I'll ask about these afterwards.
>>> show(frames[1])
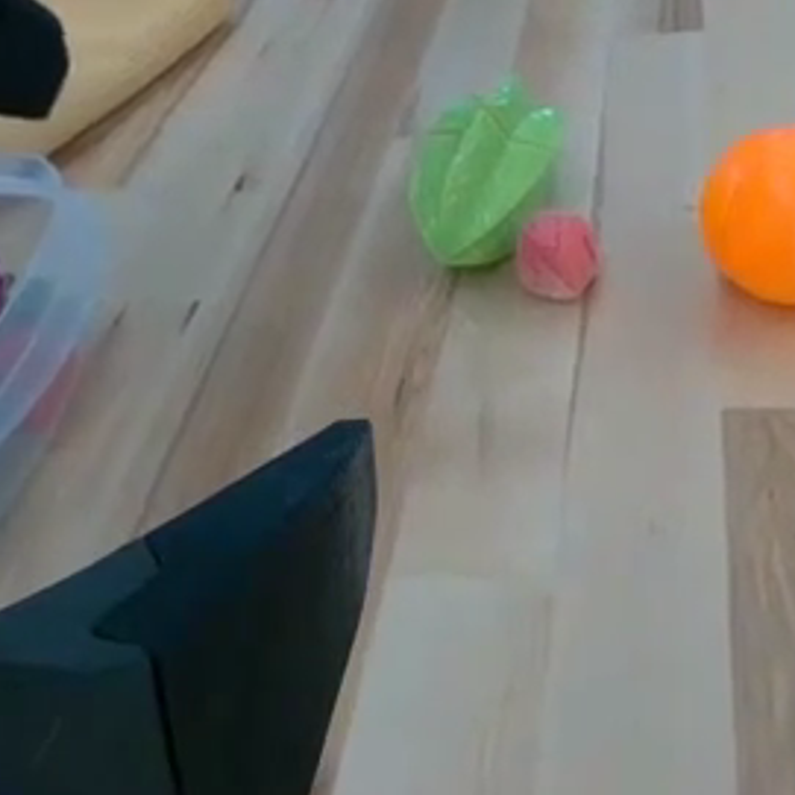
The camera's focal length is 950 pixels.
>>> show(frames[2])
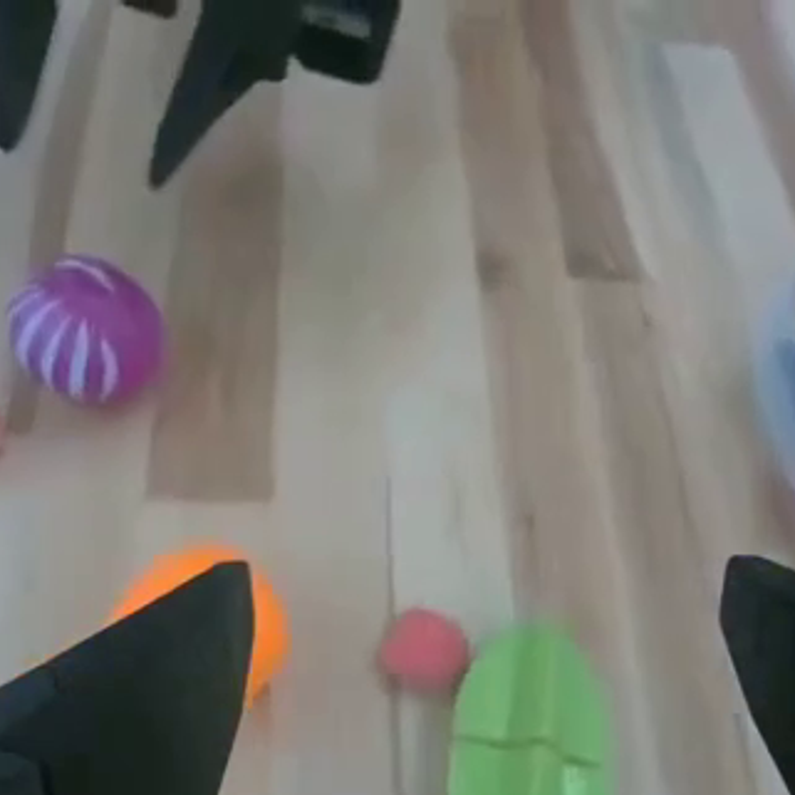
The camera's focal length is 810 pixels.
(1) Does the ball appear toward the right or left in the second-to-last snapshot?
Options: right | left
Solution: right
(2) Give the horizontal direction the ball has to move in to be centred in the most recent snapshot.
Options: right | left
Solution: right
